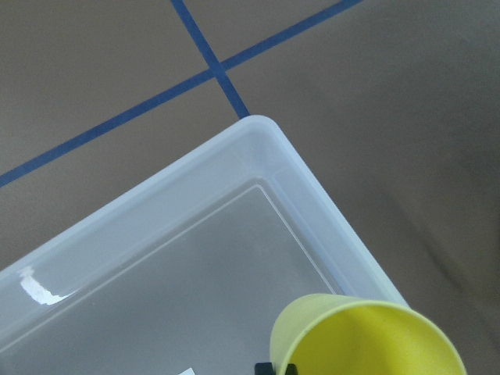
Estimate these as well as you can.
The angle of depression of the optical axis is 78°.
